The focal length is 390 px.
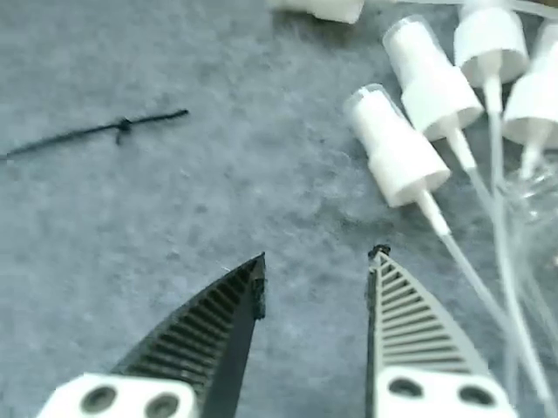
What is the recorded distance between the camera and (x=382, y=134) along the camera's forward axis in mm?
138

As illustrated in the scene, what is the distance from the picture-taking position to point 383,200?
149 mm

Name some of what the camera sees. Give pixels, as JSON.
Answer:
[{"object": "zip tie", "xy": [97, 131]}]

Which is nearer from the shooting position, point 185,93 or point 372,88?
point 372,88

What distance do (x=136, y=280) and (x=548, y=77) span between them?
17.3 cm

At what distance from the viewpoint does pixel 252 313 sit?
0.120 m

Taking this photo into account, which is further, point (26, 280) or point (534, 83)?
point (26, 280)

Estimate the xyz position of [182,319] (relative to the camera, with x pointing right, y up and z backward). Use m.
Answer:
(-0.024, -0.028, -0.100)

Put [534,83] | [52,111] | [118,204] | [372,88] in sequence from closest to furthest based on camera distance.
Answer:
[534,83] → [372,88] → [118,204] → [52,111]

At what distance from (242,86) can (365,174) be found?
69mm

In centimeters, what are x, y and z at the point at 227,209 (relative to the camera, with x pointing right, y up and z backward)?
(-2.2, 0.0, -16.7)

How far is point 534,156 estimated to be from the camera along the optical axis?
129 millimetres

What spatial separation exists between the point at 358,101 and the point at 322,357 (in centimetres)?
9.6

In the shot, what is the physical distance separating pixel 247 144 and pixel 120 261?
77 mm

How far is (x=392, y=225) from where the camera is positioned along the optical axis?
14.6cm

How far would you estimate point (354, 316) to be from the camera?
14.3 cm

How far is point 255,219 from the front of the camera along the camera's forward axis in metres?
0.162

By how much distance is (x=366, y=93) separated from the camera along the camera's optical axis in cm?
14.8
